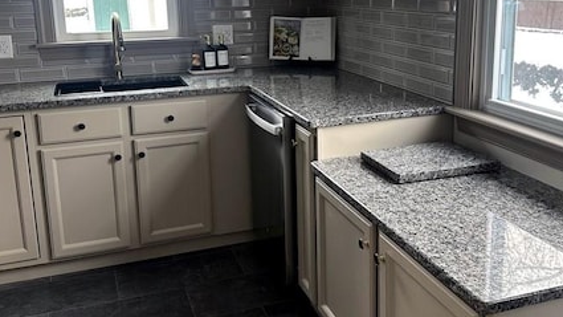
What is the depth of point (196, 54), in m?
3.420
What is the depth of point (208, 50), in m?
3.389
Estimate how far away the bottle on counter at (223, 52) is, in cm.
342.0
